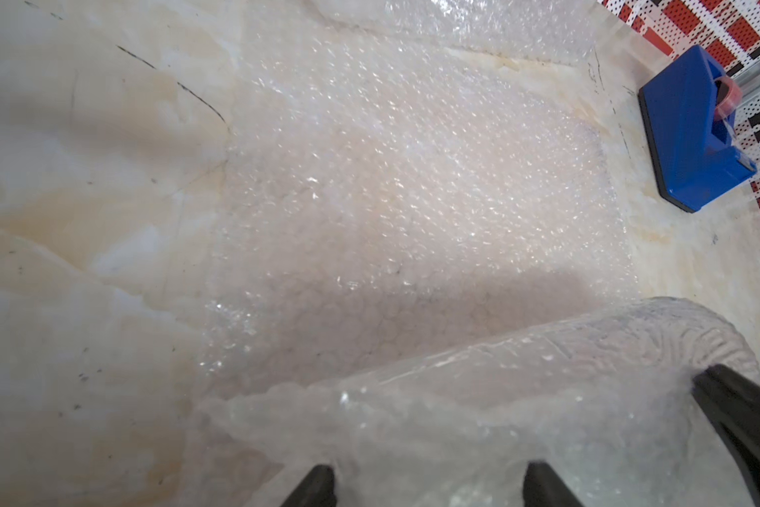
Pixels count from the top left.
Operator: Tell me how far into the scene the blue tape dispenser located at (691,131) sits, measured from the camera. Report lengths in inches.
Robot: 13.6 inches from the camera.
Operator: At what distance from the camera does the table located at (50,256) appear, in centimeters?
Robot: The table located at (50,256) sits about 11.4 centimeters away.
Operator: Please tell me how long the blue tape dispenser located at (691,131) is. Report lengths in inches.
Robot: Estimated 6.2 inches.
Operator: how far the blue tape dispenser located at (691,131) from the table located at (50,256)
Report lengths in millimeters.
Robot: approx 486 millimeters
